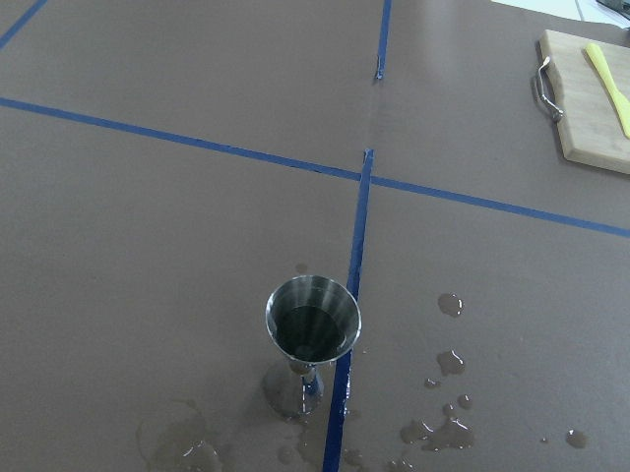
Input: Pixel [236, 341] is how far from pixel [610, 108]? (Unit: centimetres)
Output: About 50 cm
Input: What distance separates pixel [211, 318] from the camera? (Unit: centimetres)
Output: About 34 cm
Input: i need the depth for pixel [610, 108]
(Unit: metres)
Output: About 0.53 m
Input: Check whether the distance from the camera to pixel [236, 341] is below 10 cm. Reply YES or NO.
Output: NO
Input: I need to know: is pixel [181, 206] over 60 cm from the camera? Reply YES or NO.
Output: NO
